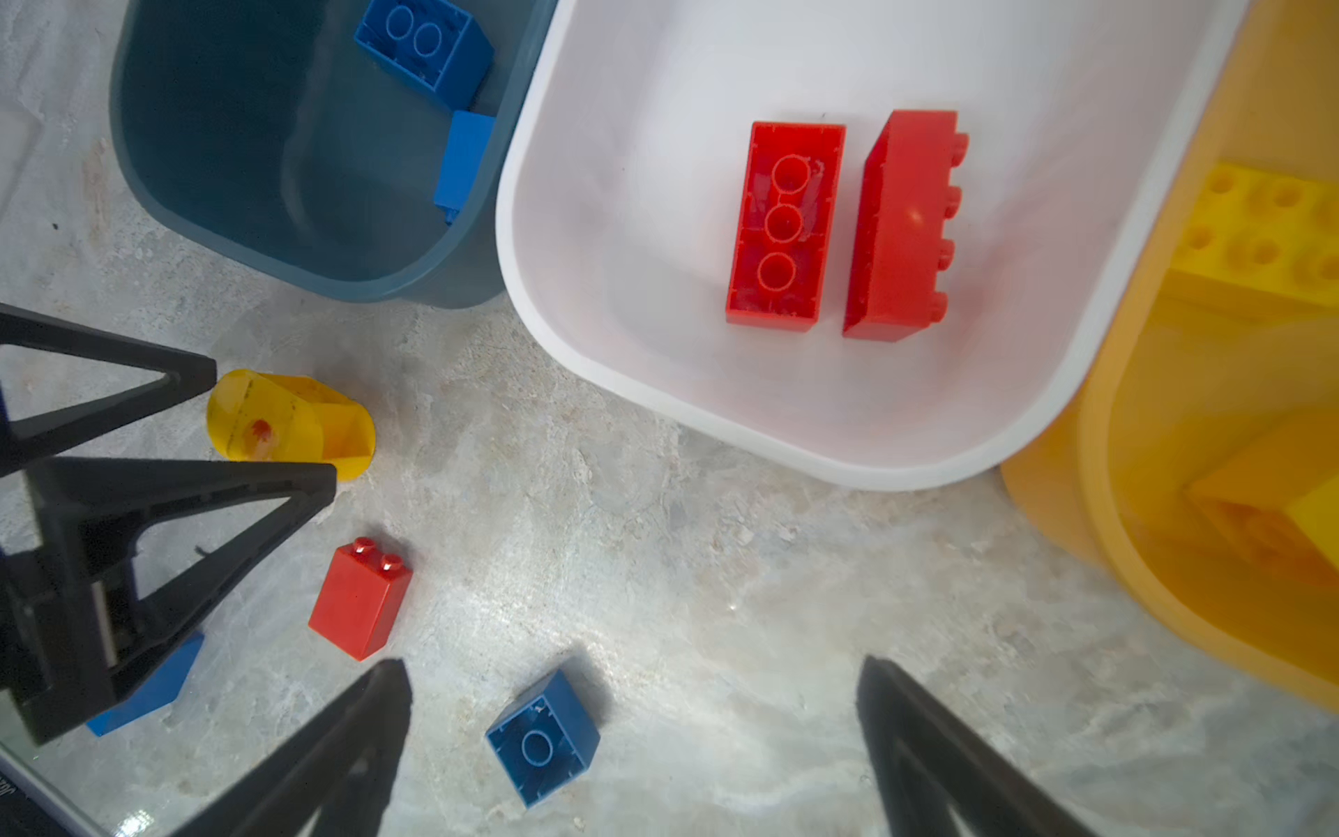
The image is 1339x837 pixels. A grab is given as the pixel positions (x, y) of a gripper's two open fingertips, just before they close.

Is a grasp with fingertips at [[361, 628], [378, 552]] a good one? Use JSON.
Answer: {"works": false, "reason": "too_narrow"}

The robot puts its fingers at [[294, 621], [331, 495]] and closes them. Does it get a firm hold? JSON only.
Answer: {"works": false, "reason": "misses"}

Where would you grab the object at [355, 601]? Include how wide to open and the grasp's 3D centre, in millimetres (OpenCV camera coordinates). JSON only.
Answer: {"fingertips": [[349, 677], [390, 502]], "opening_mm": 83, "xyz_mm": [-127, 77, 223]}

